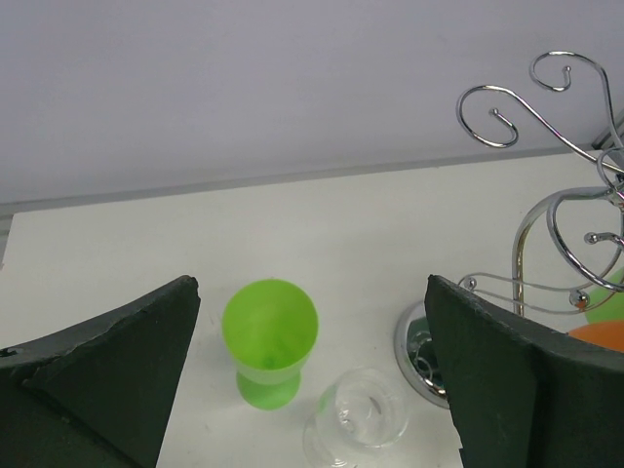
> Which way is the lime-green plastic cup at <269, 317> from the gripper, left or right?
left
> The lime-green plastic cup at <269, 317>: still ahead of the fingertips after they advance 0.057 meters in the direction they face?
Yes.
